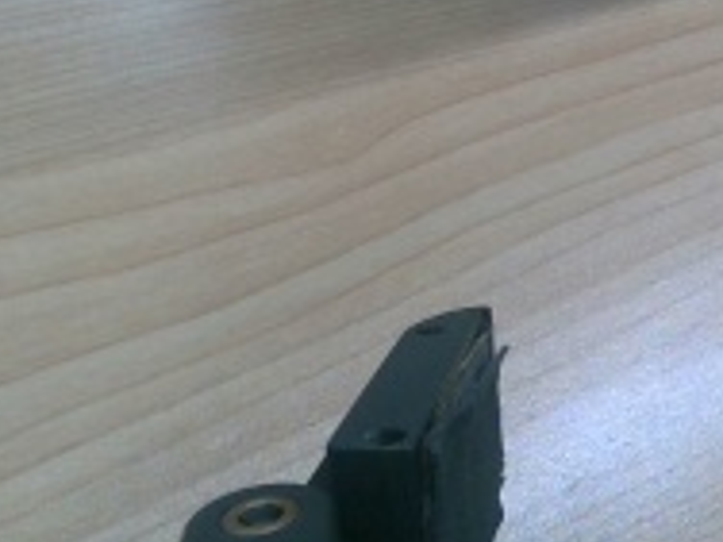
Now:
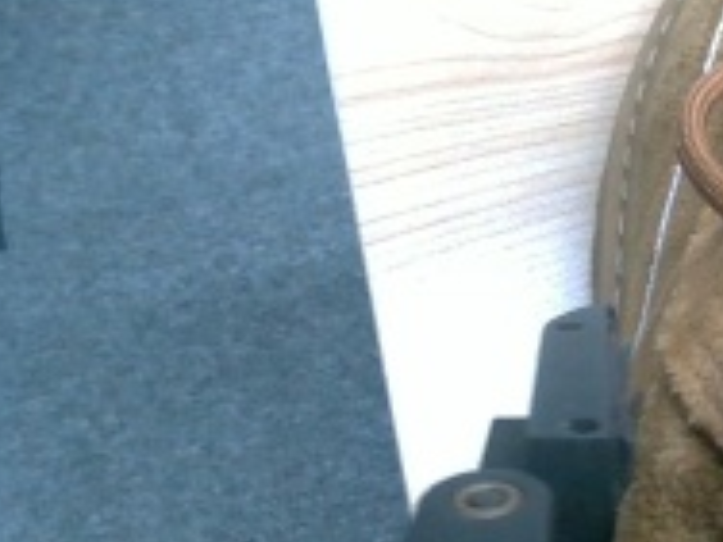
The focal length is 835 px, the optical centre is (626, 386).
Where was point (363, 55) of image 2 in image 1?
out of view
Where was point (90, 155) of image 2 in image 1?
out of view
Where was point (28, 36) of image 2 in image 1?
out of view
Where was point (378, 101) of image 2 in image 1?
out of view
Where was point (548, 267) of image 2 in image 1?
out of view
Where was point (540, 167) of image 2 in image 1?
out of view
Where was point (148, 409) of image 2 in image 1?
out of view
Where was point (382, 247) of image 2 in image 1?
out of view
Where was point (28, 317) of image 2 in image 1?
out of view
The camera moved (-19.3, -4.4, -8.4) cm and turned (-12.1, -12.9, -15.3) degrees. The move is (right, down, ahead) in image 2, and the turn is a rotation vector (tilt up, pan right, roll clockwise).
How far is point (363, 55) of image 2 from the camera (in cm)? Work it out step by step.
Match in image 1: out of view, so can't triangulate
Estimated depth ~ 22.7 cm
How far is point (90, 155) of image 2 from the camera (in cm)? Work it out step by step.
Match in image 1: out of view, so can't triangulate
Estimated depth ~ 84.9 cm
